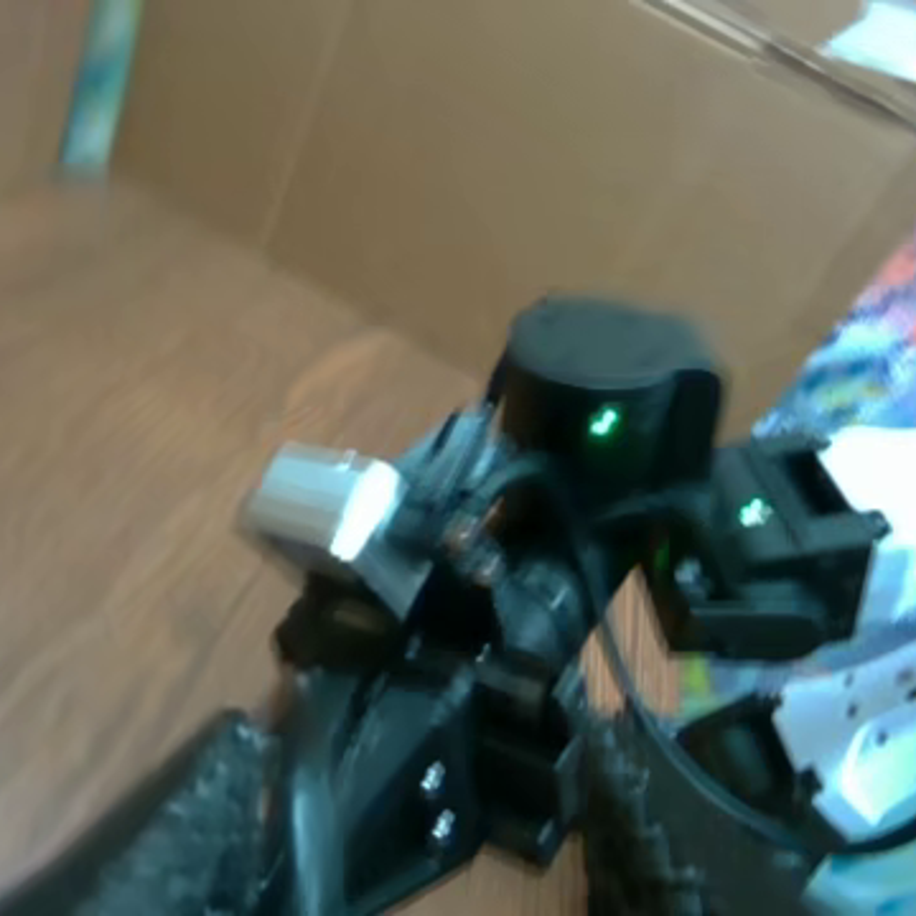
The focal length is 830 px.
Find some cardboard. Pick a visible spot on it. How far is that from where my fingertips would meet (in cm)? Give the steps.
Where the fingertips would meet: at (419, 751), depth ≈ 9.5 cm
Cardboard: at (471, 153), depth ≈ 86.0 cm
Forward = object depth - fingertip depth = 86.0 - 9.5 = 76.5 cm
Right of the fingertips ≈ 4.7 cm
Down from the fingertips ≈ -35.1 cm
Distance = √(forward² + right² + down²) = √(76.5² + 4.7² + (-35.1)²) = 84.3 cm
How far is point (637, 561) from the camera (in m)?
0.306
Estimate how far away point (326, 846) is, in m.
0.202
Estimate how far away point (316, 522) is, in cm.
20.1
